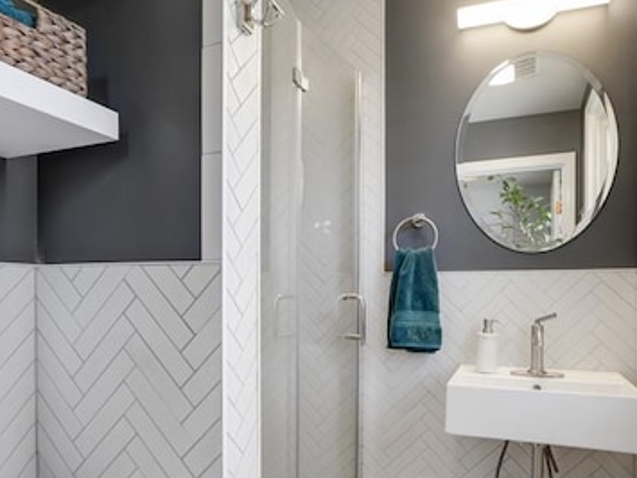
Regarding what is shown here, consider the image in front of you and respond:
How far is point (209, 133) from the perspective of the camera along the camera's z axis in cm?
108

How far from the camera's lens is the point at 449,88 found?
6.39ft

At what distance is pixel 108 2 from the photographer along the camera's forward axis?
4.07ft

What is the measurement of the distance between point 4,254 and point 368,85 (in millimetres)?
1490

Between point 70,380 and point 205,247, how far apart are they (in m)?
0.50

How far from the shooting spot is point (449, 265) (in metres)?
1.88

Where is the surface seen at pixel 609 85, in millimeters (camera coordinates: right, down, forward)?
(1071, -555, 1755)

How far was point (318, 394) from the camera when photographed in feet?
5.72

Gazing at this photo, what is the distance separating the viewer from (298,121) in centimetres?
165

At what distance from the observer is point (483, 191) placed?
187 cm

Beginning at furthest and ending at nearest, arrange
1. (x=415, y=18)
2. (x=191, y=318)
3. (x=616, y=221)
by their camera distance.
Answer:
1. (x=415, y=18)
2. (x=616, y=221)
3. (x=191, y=318)

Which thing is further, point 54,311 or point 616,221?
point 616,221

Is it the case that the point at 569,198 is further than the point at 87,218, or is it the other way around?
the point at 569,198

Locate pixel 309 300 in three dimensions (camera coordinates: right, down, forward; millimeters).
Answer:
(-30, 232, 1707)

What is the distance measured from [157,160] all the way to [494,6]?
4.86 feet

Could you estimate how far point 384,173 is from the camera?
2014 mm

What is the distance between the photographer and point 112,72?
3.98 feet

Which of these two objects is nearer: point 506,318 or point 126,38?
point 126,38

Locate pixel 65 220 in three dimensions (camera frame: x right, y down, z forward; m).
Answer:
(-0.64, -0.04, 1.24)

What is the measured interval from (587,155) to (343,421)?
1.38 metres

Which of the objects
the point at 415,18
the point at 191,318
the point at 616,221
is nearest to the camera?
the point at 191,318

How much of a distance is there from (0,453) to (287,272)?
0.88m

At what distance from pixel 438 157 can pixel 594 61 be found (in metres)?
0.65
